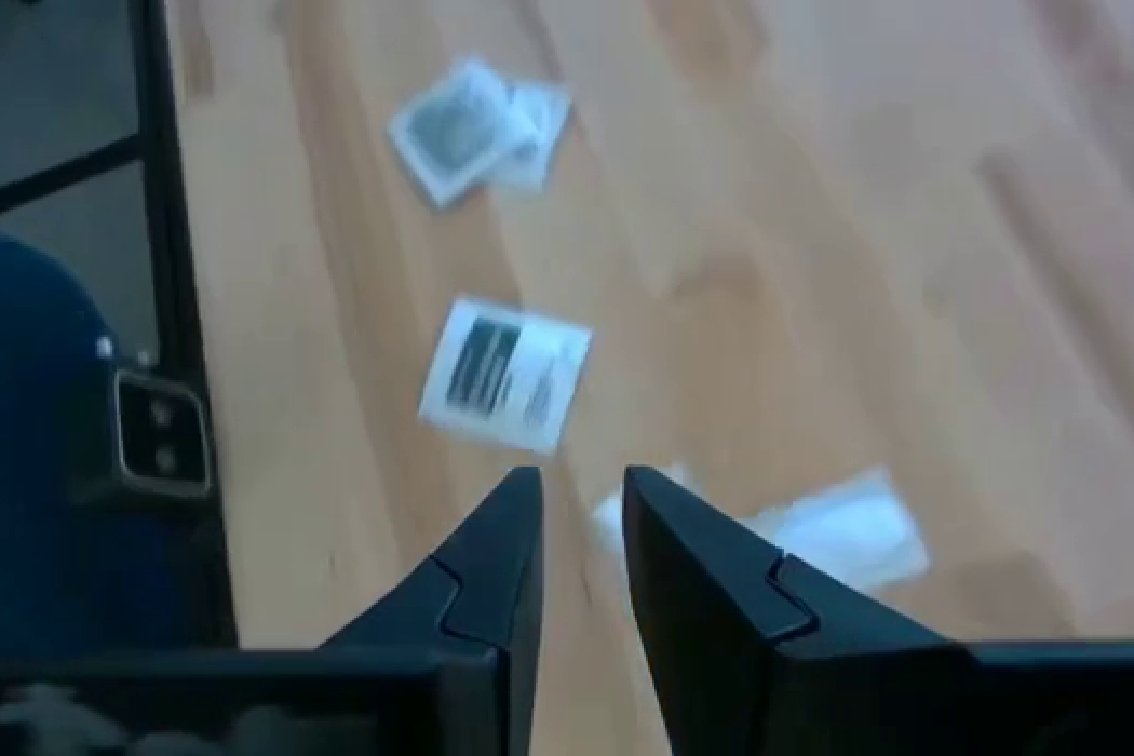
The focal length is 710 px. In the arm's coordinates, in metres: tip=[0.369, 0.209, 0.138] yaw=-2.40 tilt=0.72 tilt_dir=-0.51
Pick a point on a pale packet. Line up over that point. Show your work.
Pale packet: at (826, 530)
Spot straight below the gripper: (674, 565)
Offset right in the picture ≈ 0.050 m
Offset up in the picture ≈ 0.010 m
Picture right, in the arm's axes = (cos(yaw), sin(yaw)) = (cos(-2.40), sin(-2.40)) = (-0.737, -0.675)
Picture up, in the arm's axes = (-sin(yaw), cos(yaw)) = (0.675, -0.737)
Move = offset right · picture right + offset up · picture up = 0.050 · (-0.737, -0.675) + 0.010 · (0.675, -0.737) = (-0.030, -0.041) m
New position = tip + move = (0.369, 0.209) + (-0.030, -0.041) = (0.339, 0.168) m
Length of the move = √((-0.030)² + (-0.041)²) = 0.051 m
Lined up before moving (within 0.02 m)? 0.051 ≥ 0.02, so no
